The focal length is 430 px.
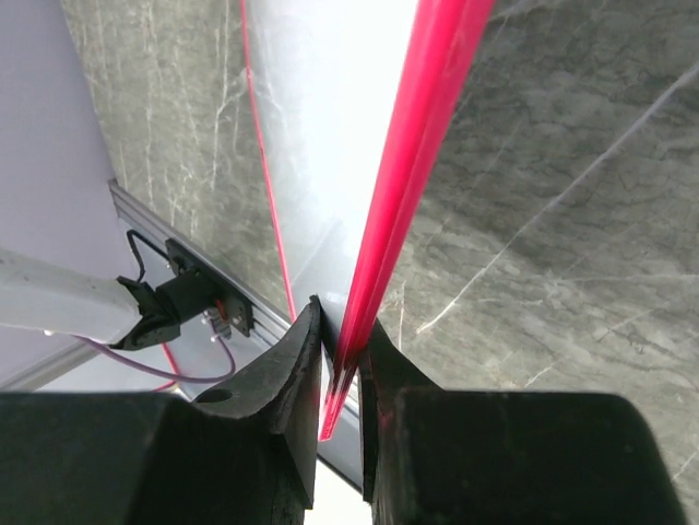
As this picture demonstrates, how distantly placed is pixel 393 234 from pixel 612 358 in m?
0.232

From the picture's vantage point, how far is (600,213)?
0.220 m

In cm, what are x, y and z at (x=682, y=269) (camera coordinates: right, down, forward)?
(15.7, 0.5, 20.6)

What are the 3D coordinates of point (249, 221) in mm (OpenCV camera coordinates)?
(-119, -43, 471)

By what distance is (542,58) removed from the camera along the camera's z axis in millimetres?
207

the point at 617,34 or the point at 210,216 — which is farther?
the point at 210,216

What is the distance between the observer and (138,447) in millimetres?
32

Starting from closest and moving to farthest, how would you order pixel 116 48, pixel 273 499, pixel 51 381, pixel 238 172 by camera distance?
pixel 273 499 < pixel 238 172 < pixel 116 48 < pixel 51 381

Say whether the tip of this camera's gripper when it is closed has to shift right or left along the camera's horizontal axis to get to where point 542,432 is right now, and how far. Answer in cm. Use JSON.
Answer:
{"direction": "right", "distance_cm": 1.9}

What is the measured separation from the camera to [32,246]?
2.290 ft

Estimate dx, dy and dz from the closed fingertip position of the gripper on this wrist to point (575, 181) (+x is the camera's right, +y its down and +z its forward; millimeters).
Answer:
(118, -60, 73)

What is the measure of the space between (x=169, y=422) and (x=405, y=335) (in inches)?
13.58

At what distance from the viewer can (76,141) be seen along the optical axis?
67.0 centimetres

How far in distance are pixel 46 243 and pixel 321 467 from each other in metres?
0.580

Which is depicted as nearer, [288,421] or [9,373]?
[288,421]

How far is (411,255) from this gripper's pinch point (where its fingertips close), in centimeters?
18.4

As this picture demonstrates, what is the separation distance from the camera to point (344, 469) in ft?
1.931

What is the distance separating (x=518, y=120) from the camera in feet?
0.747

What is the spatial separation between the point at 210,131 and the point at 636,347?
0.414 metres

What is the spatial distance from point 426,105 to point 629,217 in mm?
195

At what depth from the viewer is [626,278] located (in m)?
0.225

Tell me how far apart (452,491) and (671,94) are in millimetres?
214

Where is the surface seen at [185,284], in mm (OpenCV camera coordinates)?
(-237, 34, 587)

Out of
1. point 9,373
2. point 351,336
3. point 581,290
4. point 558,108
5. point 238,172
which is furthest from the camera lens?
point 9,373

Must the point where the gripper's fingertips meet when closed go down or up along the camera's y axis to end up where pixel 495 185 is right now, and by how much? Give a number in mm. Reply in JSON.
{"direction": "up", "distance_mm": 63}

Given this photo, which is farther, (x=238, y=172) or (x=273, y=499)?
(x=238, y=172)

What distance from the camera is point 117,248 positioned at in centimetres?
81.1
